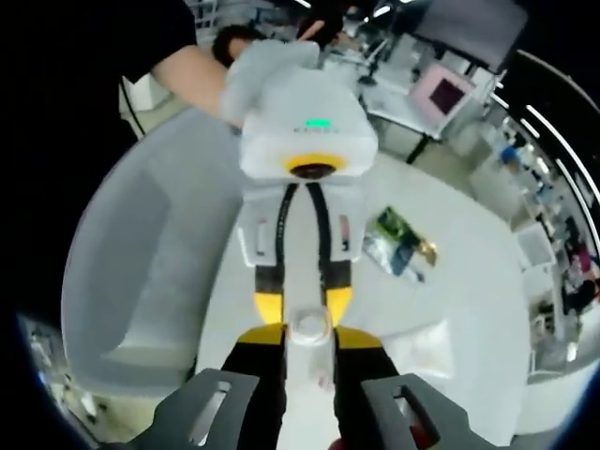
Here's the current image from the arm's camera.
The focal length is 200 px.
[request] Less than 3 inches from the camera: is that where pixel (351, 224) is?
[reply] no
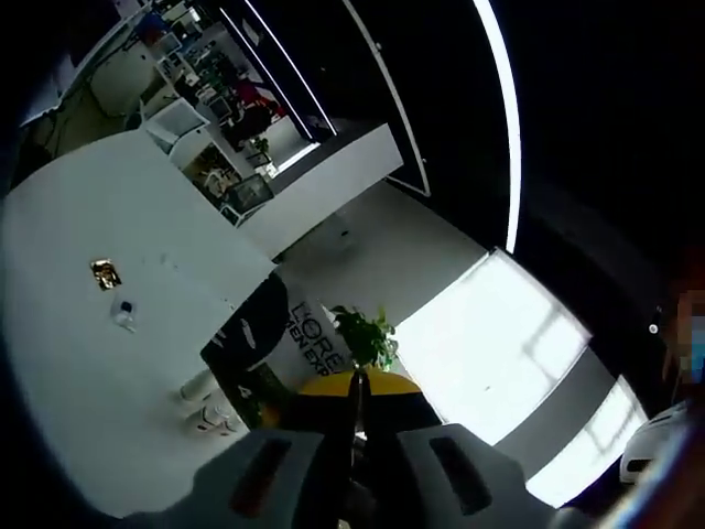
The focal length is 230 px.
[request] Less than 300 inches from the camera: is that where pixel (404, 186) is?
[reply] yes
